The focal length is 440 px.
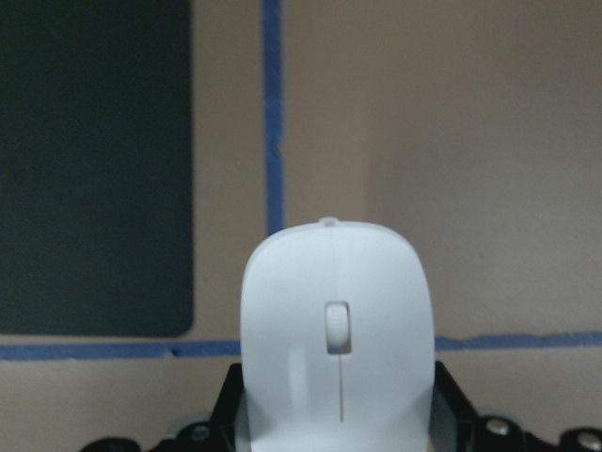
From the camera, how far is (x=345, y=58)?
0.761 feet

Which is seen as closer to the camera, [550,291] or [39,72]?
[39,72]

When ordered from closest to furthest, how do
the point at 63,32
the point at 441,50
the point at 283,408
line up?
1. the point at 283,408
2. the point at 63,32
3. the point at 441,50

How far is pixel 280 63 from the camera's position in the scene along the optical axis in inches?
9.01

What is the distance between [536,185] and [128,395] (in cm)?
26.8

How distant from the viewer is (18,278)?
23.4cm

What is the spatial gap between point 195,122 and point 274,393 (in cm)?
15.1

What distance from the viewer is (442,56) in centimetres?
23.6

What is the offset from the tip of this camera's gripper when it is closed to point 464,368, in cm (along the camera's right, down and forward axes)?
(8.9, 3.1, 11.2)

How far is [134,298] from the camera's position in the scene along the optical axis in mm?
244

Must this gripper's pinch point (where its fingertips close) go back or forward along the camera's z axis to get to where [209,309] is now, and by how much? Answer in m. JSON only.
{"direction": "forward", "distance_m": 0.089}

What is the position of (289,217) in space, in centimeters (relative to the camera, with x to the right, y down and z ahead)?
(-0.8, -0.4, 24.4)

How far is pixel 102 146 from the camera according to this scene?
22.4 centimetres

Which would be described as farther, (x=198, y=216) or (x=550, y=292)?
(x=550, y=292)

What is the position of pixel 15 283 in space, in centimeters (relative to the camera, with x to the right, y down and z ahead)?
(-15.5, 3.1, 23.4)

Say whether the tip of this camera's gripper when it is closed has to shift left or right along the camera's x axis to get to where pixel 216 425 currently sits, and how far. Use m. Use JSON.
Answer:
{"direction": "left", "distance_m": 0.034}

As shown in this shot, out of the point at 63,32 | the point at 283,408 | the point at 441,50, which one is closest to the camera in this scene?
the point at 283,408

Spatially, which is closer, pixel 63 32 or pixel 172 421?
pixel 63 32

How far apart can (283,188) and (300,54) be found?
0.233 feet

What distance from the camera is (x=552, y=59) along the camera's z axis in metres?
0.243

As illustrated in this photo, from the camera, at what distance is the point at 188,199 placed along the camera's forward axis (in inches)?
9.28

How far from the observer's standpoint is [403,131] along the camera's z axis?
0.792ft

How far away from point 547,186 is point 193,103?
206 millimetres

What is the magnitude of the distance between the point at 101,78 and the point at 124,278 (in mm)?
105

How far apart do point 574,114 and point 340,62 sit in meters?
0.138

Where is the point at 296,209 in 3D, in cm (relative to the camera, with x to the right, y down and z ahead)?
(-0.3, -0.9, 24.3)

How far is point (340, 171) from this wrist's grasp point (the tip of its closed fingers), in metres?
0.120
